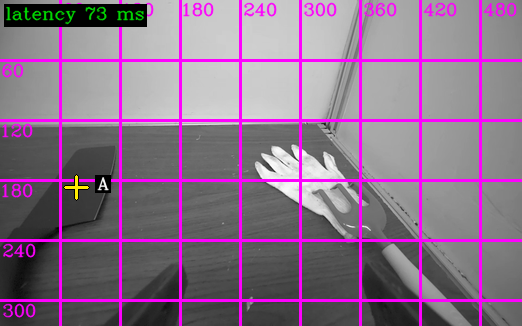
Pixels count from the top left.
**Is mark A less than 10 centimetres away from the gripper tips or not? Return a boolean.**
False

